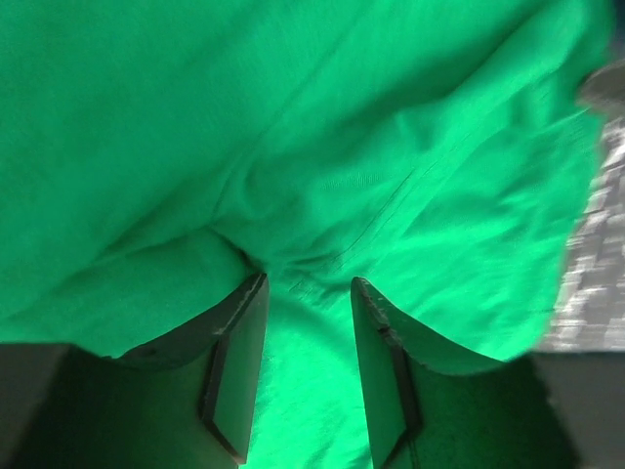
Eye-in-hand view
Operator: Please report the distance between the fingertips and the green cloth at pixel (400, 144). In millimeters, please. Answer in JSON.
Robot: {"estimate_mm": 65}
